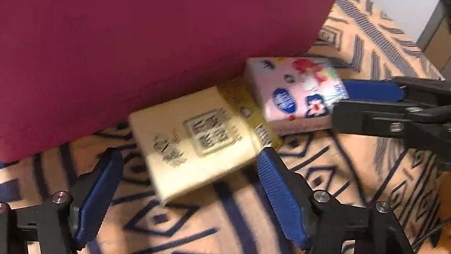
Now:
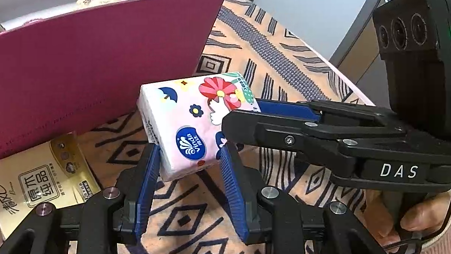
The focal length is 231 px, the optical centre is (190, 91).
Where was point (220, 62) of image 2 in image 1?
[334, 34]
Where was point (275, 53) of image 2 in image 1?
[375, 32]
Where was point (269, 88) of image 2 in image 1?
[376, 65]
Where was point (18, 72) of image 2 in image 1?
out of view
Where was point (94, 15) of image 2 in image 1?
out of view
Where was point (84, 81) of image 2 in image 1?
[236, 23]
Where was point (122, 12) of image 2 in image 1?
out of view
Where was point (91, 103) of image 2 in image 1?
[234, 51]
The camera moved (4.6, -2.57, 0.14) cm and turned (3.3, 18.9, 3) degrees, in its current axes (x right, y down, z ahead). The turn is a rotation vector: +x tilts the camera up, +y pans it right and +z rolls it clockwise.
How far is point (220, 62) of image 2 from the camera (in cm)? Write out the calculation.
Same point in image 1: (334, 34)
Lens distortion: too large to triangulate
Depth ≈ 27.8 cm
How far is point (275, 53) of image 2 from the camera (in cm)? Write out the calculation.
Same point in image 1: (375, 32)
Lens distortion: too large to triangulate
Depth ≈ 33.8 cm
